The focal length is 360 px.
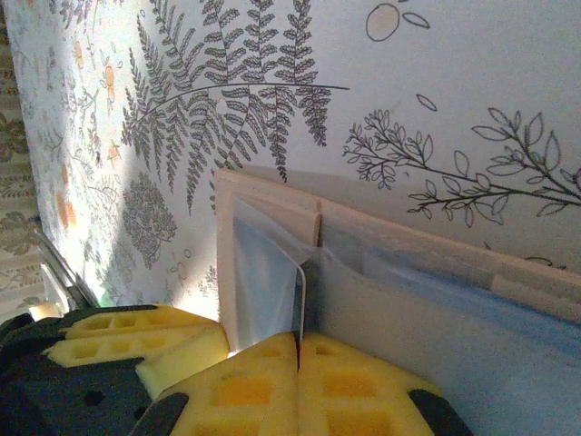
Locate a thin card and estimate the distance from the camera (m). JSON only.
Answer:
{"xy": [300, 290], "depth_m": 0.104}

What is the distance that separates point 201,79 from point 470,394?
5.16 inches

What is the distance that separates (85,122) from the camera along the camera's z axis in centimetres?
25.1

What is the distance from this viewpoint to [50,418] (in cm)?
11.4

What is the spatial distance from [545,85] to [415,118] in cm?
2.4

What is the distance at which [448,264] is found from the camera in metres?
0.075

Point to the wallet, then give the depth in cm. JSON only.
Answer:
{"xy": [272, 204], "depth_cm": 11.4}

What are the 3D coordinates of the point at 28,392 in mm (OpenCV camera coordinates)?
(-84, 55, 111)

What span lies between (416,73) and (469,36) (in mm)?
12

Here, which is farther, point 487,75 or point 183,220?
point 183,220

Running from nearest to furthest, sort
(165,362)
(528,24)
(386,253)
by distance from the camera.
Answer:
(528,24) → (386,253) → (165,362)

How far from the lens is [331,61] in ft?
0.298

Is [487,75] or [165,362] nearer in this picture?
[487,75]

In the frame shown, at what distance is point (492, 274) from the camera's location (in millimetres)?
70

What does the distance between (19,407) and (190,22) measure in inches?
5.75

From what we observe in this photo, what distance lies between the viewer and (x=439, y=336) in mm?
78

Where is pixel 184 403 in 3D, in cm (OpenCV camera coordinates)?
(-1.9, 3.2, 6.1)

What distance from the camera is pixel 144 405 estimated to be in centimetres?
12.3

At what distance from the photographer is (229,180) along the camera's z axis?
0.431 ft
